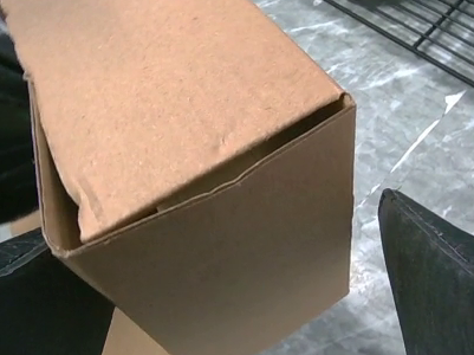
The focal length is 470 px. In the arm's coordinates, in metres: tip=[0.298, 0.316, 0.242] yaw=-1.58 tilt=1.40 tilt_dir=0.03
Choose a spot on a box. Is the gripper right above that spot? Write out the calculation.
Box: at (195, 139)
Where the gripper would land: (254, 200)
Error right in the image: about 0.004 m
Error up in the image: about -0.011 m (measured parallel to the ground, though from here the point appears above the landing spot)
Image right, in the arm's axes = (cos(yaw), sin(yaw)) = (cos(-1.58), sin(-1.58)) = (-0.009, -1.000)
Image up, in the arm's axes = (-sin(yaw), cos(yaw)) = (1.000, -0.009)
Move = error right * image right + error up * image up = 0.004 * (-0.009, -1.000) + (-0.011) * (1.000, -0.009) = (-0.011, -0.004) m
New position = tip + move = (0.298, 0.316) + (-0.011, -0.004) = (0.287, 0.312) m
Distance to move = sqrt((-0.011)^2 + (-0.004)^2) = 0.012 m
Lined up (within 0.02 m)? 0.012 < 0.02, so yes
